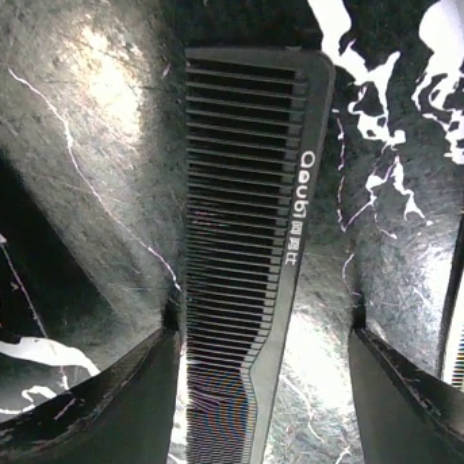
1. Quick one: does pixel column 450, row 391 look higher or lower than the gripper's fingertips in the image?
Lower
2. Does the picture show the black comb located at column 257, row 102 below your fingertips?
No
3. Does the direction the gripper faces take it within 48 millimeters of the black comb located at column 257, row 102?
No
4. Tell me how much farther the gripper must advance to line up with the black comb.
~14 millimeters
